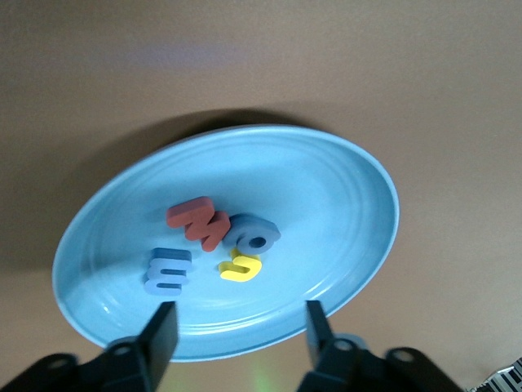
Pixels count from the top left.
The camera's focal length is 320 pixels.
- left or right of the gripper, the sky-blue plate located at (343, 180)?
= right
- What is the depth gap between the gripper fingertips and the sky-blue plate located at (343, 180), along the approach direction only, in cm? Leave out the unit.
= 2.8
